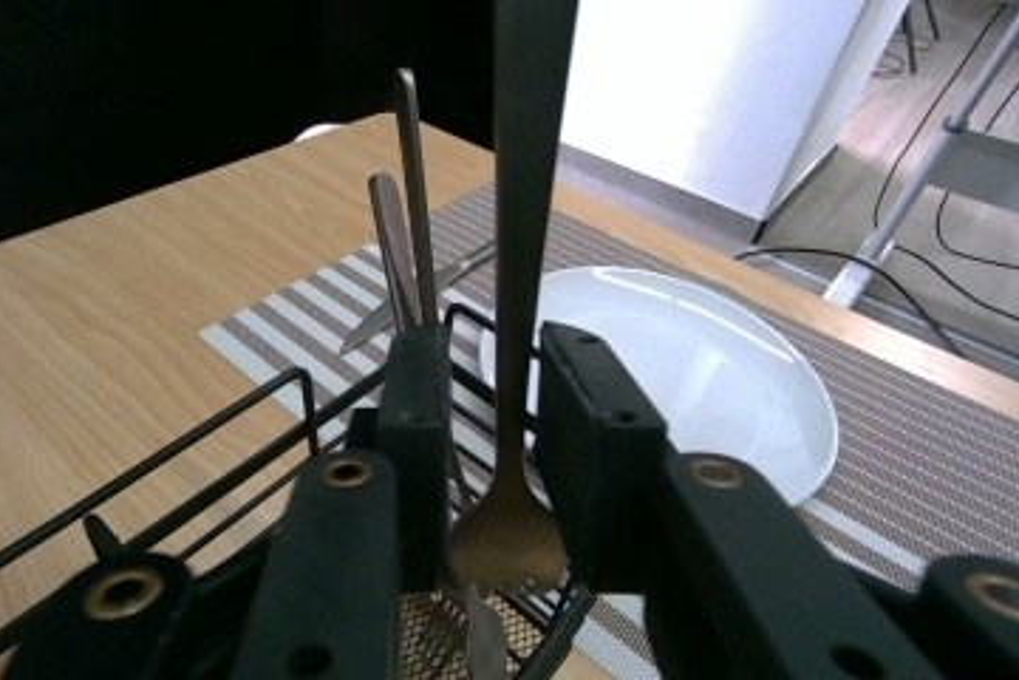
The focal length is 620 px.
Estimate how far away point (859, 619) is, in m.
0.049
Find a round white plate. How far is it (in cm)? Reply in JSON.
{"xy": [731, 383], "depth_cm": 36.9}
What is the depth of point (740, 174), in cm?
162.0
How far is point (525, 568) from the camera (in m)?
0.117
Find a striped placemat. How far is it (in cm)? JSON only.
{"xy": [929, 491], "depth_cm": 32.4}
